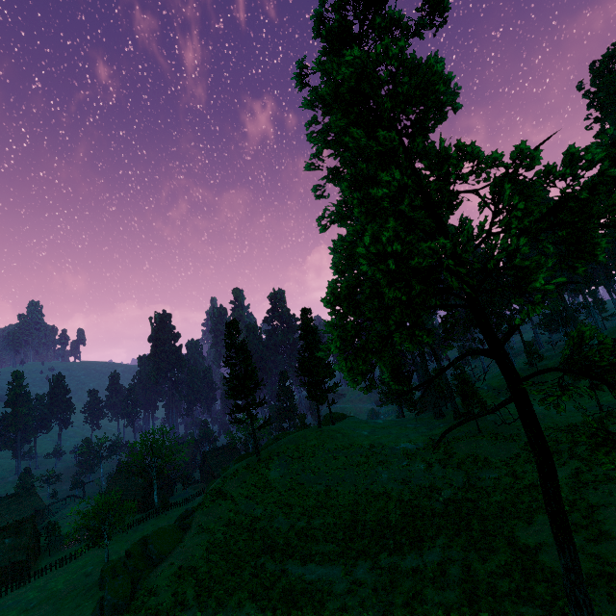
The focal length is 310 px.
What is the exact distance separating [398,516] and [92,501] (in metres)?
88.3

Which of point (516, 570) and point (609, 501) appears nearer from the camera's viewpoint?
point (516, 570)

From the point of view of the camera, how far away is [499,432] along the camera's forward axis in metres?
31.3

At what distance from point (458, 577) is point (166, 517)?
204 ft

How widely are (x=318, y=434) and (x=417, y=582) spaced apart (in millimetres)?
23658

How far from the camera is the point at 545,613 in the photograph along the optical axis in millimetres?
12219

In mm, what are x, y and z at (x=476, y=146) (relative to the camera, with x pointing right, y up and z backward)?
(4073, 3887, -7426)

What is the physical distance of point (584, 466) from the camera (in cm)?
2039

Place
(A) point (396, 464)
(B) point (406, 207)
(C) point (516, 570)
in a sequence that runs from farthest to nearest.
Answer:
1. (A) point (396, 464)
2. (C) point (516, 570)
3. (B) point (406, 207)

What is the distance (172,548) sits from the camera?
83.4 ft

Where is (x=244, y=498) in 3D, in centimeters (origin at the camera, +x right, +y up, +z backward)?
(-610, -1838, -2978)

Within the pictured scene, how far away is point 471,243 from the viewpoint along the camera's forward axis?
5535 millimetres

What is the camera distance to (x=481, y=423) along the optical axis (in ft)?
114

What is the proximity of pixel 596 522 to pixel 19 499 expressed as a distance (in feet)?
332

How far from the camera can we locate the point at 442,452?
3023cm

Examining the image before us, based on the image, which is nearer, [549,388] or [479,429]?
[549,388]

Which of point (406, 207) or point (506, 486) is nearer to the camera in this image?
point (406, 207)

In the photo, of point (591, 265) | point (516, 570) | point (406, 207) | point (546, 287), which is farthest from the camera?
point (591, 265)

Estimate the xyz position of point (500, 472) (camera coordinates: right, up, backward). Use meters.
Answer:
(15.50, -13.18, -24.73)

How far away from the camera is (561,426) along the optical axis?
93.8 feet

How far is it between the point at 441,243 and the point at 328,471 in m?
31.8

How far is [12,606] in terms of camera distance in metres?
39.5

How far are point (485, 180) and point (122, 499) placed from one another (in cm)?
8595
